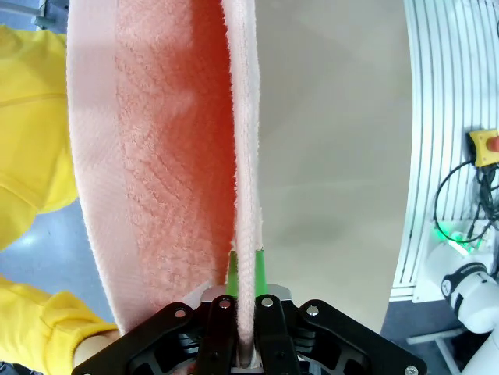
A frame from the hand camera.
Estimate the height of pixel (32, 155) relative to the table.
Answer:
roughly 0.152 m
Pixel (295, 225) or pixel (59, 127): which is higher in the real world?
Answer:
pixel (59, 127)
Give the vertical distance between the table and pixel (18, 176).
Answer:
roughly 0.185 m
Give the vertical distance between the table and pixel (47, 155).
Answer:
roughly 0.117 m
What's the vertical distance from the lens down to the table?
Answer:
roughly 0.470 m
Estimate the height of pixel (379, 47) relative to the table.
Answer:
roughly 0.000 m
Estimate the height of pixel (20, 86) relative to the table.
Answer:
roughly 0.173 m
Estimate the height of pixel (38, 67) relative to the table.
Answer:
roughly 0.134 m
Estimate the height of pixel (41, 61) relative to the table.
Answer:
roughly 0.123 m
